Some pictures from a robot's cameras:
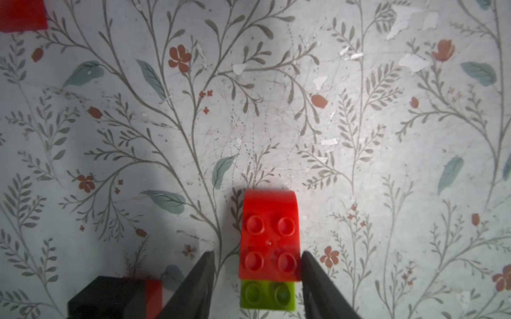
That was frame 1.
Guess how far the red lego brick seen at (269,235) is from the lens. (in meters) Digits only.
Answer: 0.095
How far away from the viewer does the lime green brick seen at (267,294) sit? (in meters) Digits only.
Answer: 0.094
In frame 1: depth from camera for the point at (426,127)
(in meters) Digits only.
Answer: 0.115
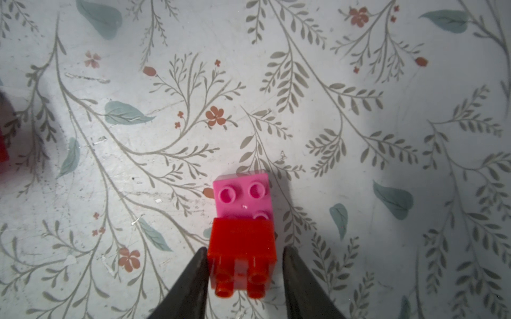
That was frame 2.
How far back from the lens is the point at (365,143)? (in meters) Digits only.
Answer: 0.121
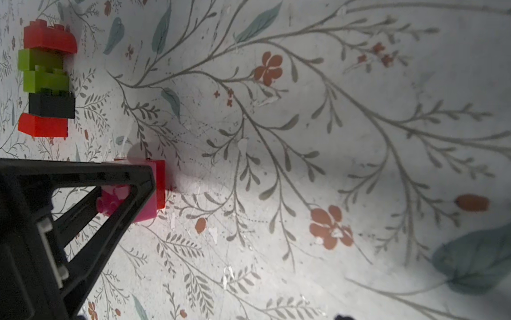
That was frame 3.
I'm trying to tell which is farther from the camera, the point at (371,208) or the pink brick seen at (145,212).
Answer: pink brick seen at (145,212)
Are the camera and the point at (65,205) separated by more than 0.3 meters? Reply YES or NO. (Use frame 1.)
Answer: NO.
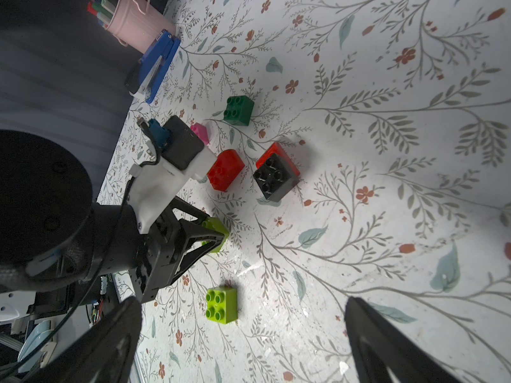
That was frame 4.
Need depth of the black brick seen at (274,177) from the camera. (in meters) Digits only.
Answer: 0.203
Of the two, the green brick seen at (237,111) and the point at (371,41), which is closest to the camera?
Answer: point at (371,41)
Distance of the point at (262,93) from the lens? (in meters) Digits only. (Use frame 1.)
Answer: 0.116
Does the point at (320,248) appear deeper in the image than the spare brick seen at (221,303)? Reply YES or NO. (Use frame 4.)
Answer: NO.
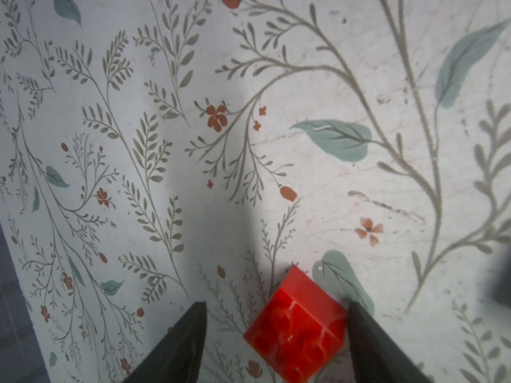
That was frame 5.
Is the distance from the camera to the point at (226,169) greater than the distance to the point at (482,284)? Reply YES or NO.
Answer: YES.
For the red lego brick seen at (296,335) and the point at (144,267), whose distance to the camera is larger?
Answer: point at (144,267)
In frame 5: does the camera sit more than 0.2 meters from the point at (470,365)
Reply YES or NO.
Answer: NO.
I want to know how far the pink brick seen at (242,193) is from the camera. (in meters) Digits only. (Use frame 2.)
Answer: 0.101
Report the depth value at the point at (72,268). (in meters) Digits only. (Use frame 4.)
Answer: 0.160
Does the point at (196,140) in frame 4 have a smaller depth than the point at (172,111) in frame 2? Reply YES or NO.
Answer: NO.
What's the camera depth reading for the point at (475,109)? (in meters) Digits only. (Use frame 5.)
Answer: 0.064
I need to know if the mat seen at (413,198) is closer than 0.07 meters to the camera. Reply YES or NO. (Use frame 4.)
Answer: NO.
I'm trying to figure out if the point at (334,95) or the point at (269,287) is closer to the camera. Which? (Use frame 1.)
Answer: point at (269,287)
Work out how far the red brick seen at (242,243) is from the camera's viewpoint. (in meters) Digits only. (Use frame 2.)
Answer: 0.086
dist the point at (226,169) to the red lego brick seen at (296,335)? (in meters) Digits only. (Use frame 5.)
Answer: 0.078
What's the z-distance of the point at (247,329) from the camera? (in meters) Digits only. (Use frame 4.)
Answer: 0.242
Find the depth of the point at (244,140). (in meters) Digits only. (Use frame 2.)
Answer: 0.120
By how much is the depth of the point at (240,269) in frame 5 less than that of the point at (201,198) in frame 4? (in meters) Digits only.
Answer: 0.207
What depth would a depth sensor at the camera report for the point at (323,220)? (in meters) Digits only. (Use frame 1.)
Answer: 0.124
